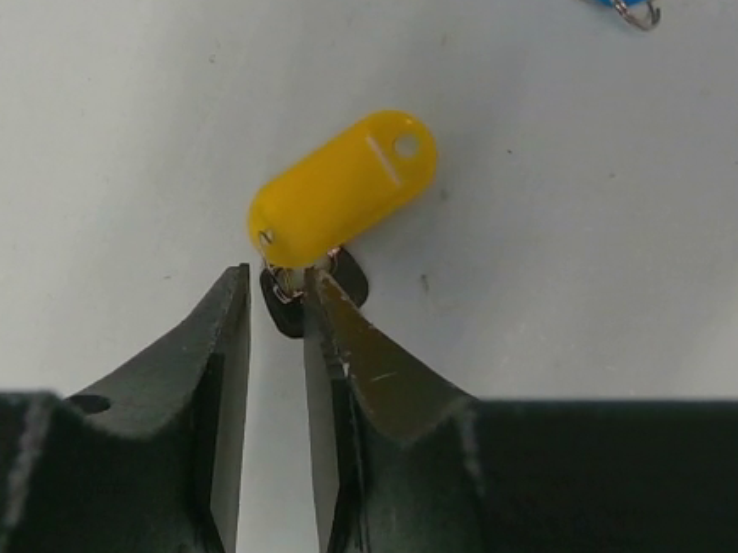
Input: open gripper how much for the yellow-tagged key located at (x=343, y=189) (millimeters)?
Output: 22 mm
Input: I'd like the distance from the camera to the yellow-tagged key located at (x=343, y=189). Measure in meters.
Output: 0.156 m
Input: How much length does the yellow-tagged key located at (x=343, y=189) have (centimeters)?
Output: 4.9 cm
